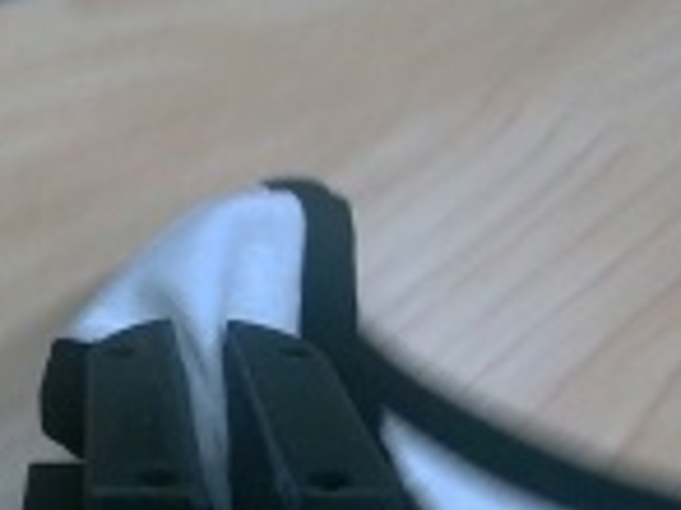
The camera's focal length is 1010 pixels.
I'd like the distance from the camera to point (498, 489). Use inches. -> 4.4 in.
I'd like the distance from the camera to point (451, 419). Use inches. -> 5.3 in.
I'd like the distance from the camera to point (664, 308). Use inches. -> 6.1 in.
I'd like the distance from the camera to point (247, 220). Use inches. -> 5.3 in.
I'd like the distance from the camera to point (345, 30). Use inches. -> 7.2 in.
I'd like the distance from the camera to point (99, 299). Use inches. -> 5.0 in.
